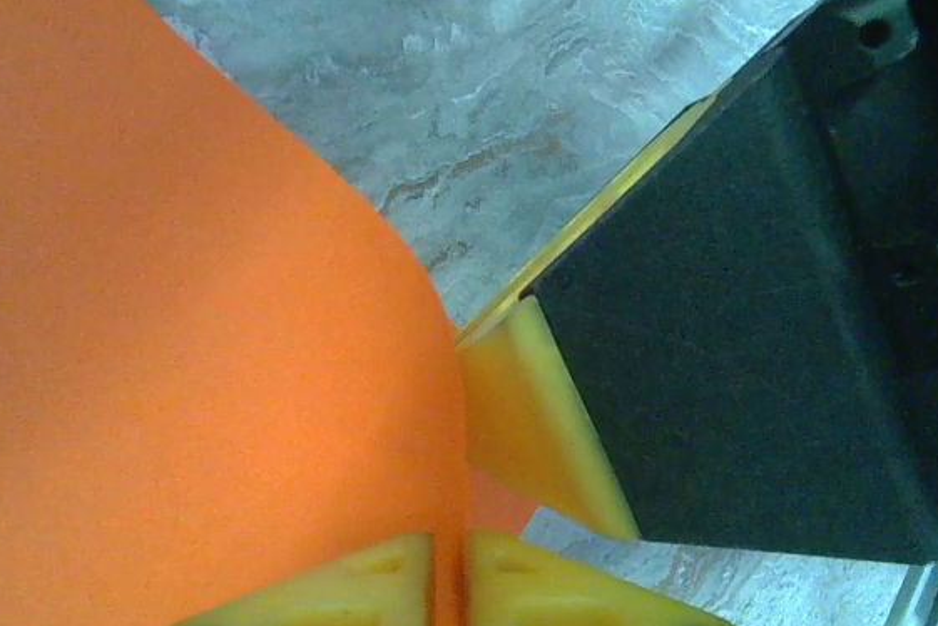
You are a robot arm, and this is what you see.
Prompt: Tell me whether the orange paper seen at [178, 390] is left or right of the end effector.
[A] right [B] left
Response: [B]

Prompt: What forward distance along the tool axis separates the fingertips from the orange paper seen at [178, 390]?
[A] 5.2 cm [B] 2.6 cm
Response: [B]

